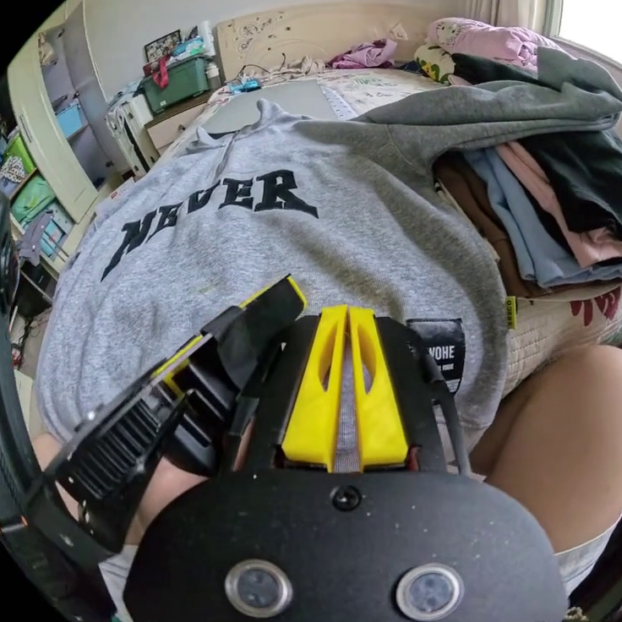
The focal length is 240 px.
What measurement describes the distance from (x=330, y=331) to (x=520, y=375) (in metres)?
0.26

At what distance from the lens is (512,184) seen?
19.6 centimetres

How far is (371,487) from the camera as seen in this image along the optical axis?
4.4cm

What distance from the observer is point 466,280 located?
205mm

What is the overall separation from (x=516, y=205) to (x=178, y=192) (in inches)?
21.20

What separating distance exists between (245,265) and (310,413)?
201mm

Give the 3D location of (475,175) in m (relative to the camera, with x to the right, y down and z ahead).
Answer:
(0.226, -0.199, 0.253)

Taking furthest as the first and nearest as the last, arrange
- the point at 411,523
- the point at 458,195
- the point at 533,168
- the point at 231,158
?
the point at 231,158, the point at 458,195, the point at 533,168, the point at 411,523

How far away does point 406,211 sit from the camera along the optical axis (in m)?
0.26

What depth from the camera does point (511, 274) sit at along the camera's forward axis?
19.0cm

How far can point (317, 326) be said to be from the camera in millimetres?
105

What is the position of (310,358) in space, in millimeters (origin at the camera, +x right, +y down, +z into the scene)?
(0, 18, 89)

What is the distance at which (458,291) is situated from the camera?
207 mm

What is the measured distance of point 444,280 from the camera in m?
0.21

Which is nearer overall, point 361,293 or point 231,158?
point 361,293

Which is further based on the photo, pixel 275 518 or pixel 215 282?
pixel 215 282

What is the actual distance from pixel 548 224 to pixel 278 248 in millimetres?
313

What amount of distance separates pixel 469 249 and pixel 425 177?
0.16 m

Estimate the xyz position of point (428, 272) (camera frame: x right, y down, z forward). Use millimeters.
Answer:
(119, -40, 221)

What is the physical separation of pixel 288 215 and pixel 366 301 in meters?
0.15

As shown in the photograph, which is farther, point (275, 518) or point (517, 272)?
point (517, 272)

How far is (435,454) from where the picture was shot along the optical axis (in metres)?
0.05

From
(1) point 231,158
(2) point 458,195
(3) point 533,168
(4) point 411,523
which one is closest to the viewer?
(4) point 411,523
